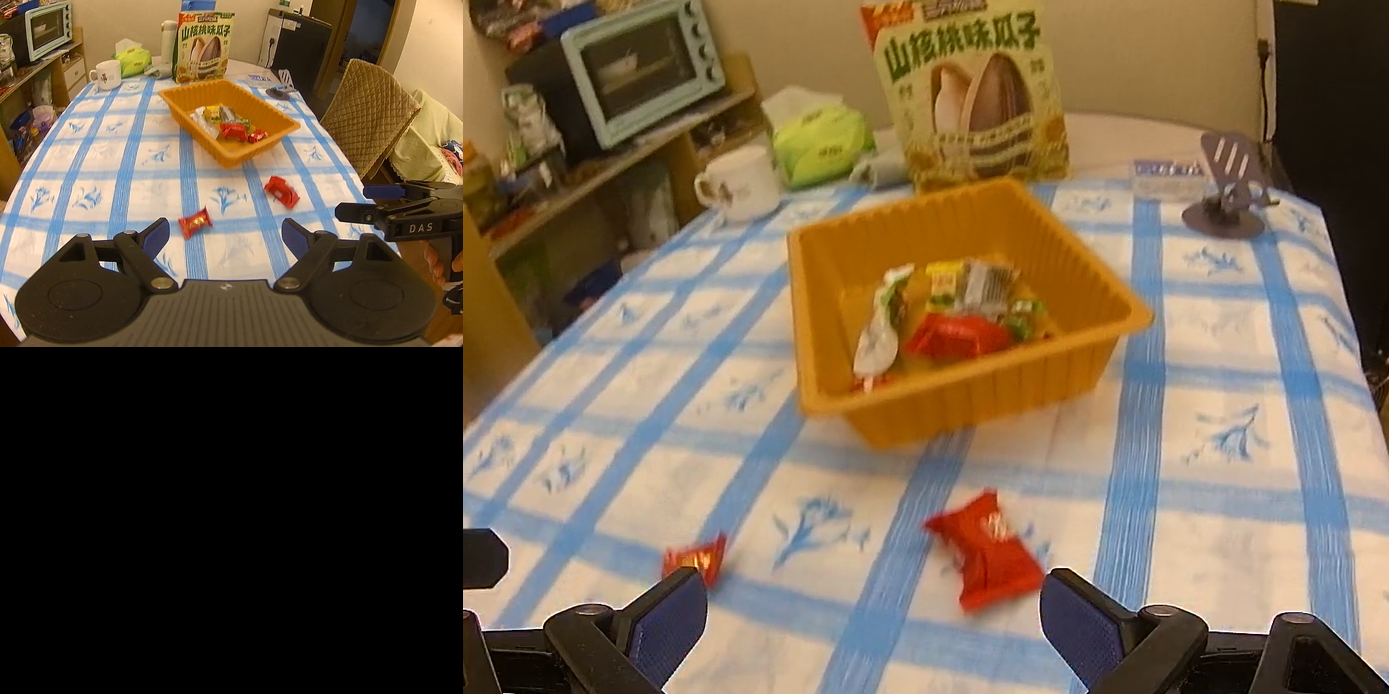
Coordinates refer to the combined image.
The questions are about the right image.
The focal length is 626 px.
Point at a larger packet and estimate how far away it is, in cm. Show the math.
Position in the image: (984, 547)
Edge pixels: (960, 505), (1009, 602)
Span in the image = √((1009 − 960)² + (602 − 505)²) = 109 px
True span ≈ 5.6 cm
Depth = focal length × true span / span in the image = 626 × 5.6 / 109 = 32.2 cm
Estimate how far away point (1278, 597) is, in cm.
25.8
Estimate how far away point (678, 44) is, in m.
1.295
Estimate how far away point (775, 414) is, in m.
0.459
